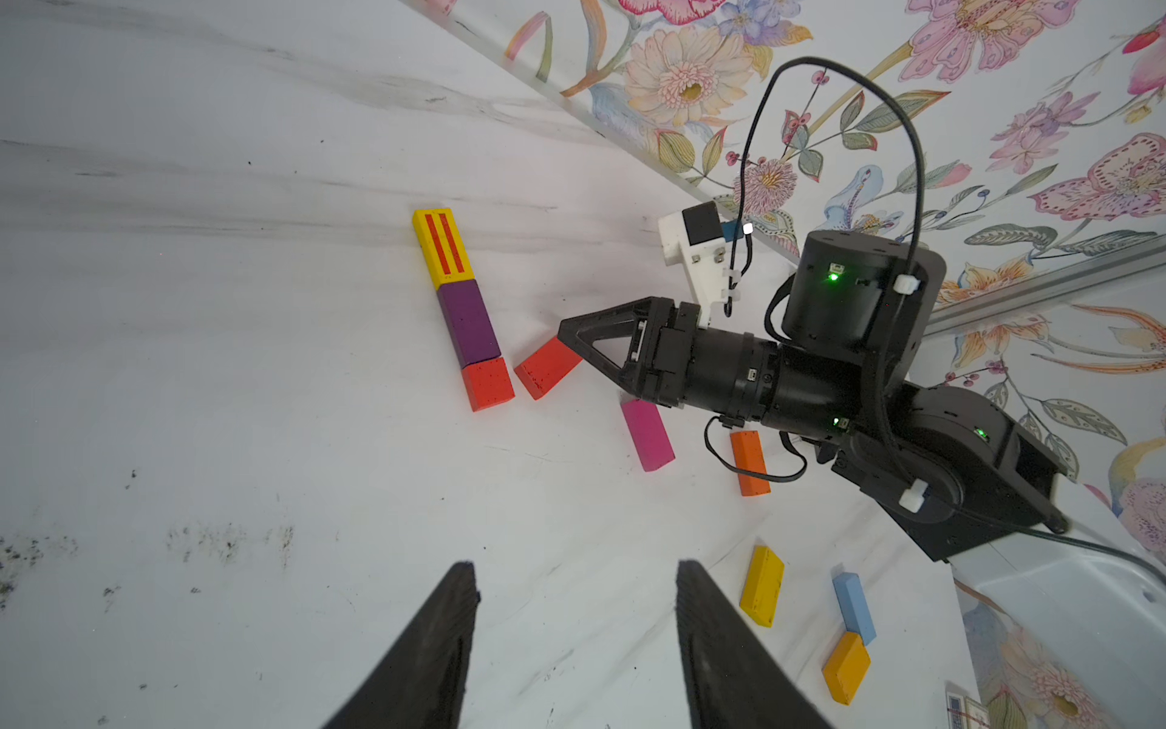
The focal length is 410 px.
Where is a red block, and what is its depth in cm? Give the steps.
Location: (487, 375)
Edge pixels: (466, 390), (509, 377)
Apparent span = sqrt((509 - 466)^2 + (390 - 377)^2) = 45 px
Physical span ≈ 3.1 cm
Distance = focal length * physical span / apparent span = 410 * 3.1 / 45 = 28.2 cm
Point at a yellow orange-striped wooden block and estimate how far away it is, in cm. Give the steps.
Location: (435, 226)
Edge pixels: (430, 209), (454, 281)
Apparent span = sqrt((454 - 430)^2 + (281 - 209)^2) = 76 px
Physical span ≈ 5.6 cm
Distance = focal length * physical span / apparent span = 410 * 5.6 / 76 = 30.2 cm
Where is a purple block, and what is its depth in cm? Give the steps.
Location: (463, 307)
Edge pixels: (454, 281), (481, 361)
Apparent span = sqrt((481 - 454)^2 + (361 - 281)^2) = 84 px
Physical span ≈ 5.9 cm
Distance = focal length * physical span / apparent span = 410 * 5.9 / 84 = 28.8 cm
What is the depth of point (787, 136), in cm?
51.2
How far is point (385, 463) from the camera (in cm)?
26.0
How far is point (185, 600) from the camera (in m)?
0.20
